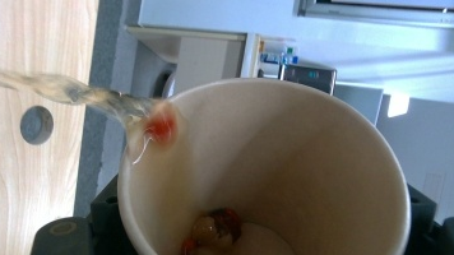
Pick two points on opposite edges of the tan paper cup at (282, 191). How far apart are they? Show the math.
Physical span ≈ 7.1 cm
Edge pixels: (119, 190), (406, 193)
Span in the image = √((406 - 119)² + (193 - 190)²) = 287 px
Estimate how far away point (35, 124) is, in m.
0.34
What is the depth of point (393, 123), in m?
2.14
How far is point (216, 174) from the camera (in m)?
0.12
